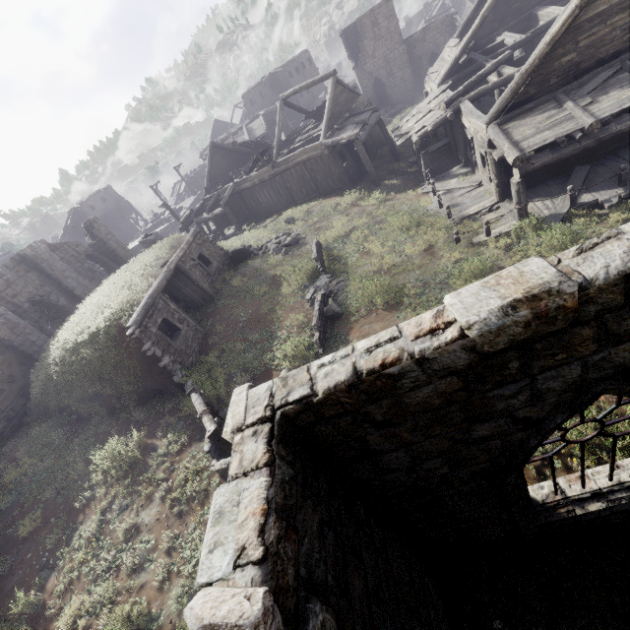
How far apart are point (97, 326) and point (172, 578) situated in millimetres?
8574

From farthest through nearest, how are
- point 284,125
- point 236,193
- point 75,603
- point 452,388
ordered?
point 284,125 > point 236,193 > point 75,603 > point 452,388

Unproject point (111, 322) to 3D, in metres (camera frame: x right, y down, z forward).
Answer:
(-7.16, 0.26, 11.09)

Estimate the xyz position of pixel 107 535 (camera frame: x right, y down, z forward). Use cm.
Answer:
(-549, 583, 834)

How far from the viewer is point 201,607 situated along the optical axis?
1.71 m

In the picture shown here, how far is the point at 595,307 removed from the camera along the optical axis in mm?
2205

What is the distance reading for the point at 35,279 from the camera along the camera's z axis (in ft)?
55.3

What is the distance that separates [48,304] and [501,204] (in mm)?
23230

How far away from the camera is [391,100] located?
39.4m

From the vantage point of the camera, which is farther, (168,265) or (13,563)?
(168,265)

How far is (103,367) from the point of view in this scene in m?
11.3

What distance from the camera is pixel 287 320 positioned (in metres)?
12.9

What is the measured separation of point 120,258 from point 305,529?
2545 centimetres

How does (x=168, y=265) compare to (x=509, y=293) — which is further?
(x=168, y=265)

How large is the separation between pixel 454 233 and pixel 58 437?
1714cm

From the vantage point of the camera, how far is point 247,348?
40.3 ft

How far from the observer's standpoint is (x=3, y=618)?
23.3ft

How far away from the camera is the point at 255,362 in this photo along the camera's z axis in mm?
11594

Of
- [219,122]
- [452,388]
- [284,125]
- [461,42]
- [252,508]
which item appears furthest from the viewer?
[219,122]

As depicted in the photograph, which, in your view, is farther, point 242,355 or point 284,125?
point 284,125

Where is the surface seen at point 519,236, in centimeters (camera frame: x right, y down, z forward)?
(773, -296, 1192)

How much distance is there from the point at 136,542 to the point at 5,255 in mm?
47167

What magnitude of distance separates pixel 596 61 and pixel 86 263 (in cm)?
2669
